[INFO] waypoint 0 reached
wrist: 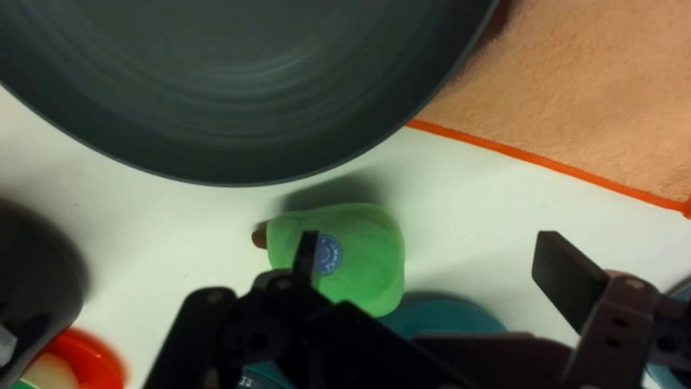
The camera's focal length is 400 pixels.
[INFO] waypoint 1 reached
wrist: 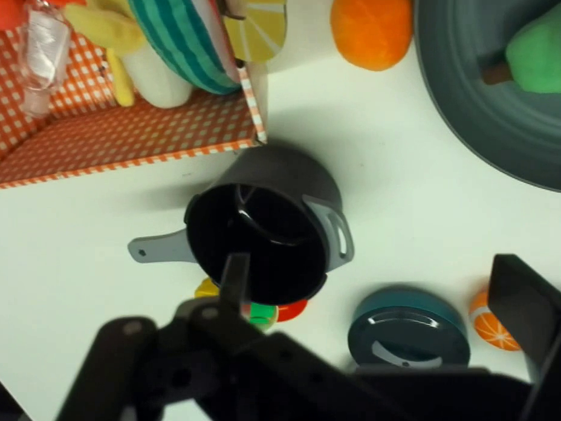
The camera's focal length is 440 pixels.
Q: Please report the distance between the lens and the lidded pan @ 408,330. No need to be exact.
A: about 410 mm
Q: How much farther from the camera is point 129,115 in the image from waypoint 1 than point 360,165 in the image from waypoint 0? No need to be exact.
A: 139 mm
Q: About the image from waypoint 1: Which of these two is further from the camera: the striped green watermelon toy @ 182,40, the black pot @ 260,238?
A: the black pot
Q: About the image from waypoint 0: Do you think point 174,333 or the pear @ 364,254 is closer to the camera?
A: point 174,333
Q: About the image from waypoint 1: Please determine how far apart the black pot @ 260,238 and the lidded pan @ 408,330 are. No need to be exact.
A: about 162 mm
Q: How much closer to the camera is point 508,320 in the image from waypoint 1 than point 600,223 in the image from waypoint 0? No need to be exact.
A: 85 mm
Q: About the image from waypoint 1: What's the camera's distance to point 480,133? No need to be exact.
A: about 310 mm
